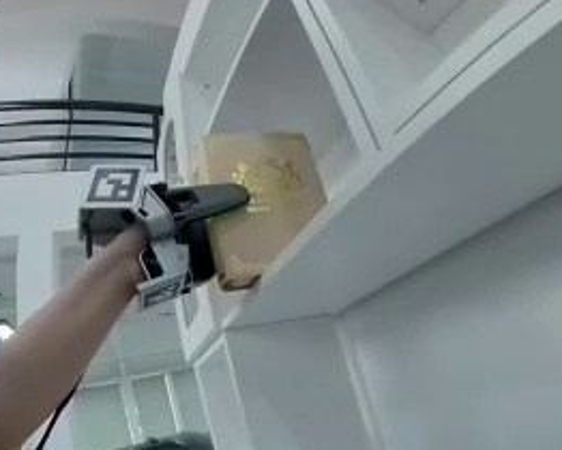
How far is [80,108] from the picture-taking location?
2.727 meters

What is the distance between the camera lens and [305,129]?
623 millimetres

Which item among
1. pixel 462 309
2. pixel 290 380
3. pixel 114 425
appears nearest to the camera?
pixel 462 309

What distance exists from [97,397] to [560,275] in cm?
703.1

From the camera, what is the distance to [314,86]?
1.765 ft

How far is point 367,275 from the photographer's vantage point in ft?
1.422

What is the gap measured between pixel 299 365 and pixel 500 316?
1.117 feet

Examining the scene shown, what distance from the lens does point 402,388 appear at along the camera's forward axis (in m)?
0.458

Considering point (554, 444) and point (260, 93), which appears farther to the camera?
point (260, 93)

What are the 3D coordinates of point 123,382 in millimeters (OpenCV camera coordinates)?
(-3143, 2805, 5578)

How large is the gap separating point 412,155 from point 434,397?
0.387 m

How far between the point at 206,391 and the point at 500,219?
671mm

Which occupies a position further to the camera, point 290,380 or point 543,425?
point 290,380

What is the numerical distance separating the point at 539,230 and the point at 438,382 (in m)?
0.261

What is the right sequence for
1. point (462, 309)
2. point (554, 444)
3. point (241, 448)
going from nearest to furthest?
point (554, 444), point (462, 309), point (241, 448)

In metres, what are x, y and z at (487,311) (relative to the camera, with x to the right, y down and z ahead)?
(0.263, 0.101, 0.349)

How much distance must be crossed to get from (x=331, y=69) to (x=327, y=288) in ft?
0.918

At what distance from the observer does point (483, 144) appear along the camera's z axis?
206 millimetres

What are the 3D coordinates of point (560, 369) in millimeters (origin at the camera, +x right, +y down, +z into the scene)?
(313, 146, 252)

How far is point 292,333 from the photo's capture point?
0.551 meters

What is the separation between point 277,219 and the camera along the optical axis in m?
0.427

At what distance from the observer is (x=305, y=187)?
0.465m
